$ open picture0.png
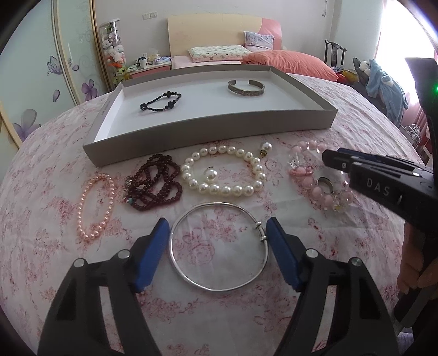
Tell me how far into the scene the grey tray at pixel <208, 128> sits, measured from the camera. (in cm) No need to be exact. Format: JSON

{"answer_cm": 16}

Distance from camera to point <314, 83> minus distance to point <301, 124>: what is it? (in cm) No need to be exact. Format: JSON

{"answer_cm": 17}

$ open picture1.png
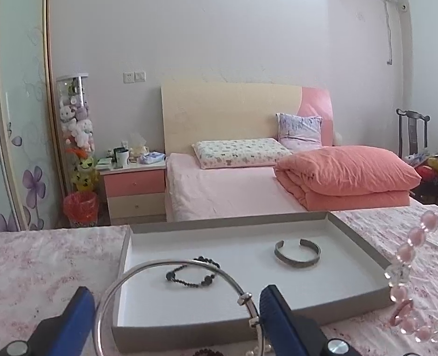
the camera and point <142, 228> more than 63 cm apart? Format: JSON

{"answer": false}

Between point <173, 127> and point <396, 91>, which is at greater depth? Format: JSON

{"answer": "point <396, 91>"}

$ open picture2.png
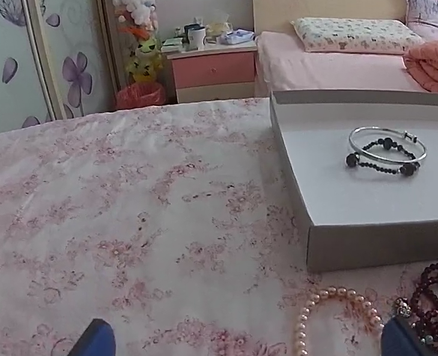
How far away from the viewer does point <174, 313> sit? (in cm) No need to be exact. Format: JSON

{"answer_cm": 19}

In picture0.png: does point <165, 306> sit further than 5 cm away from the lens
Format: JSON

{"answer": true}

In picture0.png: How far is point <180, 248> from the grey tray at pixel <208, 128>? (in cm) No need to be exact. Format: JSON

{"answer_cm": 11}

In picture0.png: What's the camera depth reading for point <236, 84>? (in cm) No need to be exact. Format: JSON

{"answer_cm": 28}

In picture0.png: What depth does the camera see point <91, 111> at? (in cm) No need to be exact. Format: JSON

{"answer_cm": 26}

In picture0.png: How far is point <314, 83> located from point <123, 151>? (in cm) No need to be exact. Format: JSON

{"answer_cm": 48}

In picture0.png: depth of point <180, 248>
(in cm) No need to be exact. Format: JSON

{"answer_cm": 11}

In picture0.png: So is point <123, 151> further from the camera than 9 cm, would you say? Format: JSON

{"answer": true}

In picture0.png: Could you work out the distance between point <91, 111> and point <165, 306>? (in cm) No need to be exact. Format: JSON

{"answer_cm": 37}

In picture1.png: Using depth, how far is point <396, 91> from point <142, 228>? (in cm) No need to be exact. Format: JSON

{"answer_cm": 327}

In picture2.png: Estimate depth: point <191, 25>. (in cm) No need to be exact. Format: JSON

{"answer_cm": 202}

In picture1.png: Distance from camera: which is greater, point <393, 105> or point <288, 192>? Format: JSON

{"answer": "point <393, 105>"}

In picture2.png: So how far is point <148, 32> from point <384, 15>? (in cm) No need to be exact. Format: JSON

{"answer_cm": 140}

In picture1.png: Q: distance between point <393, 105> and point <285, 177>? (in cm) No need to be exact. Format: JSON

{"answer_cm": 208}

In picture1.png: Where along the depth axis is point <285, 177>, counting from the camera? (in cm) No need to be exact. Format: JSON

{"answer_cm": 162}

